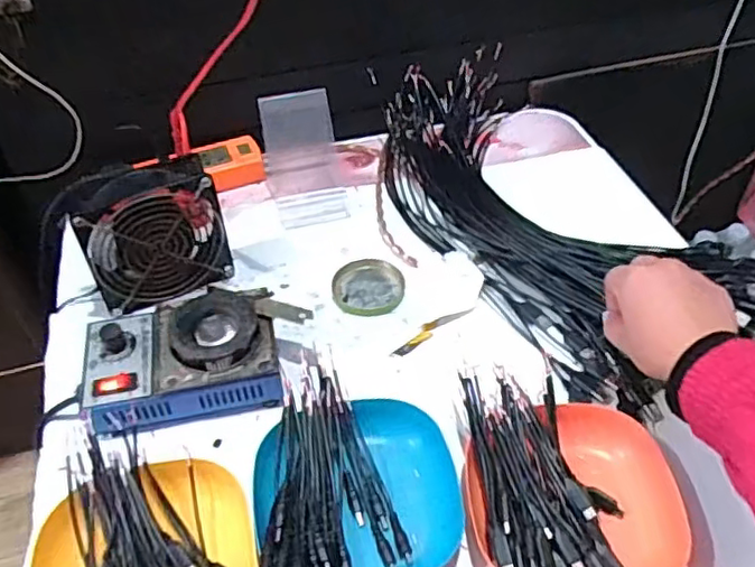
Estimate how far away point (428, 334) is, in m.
0.60
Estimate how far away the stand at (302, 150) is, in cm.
71.9
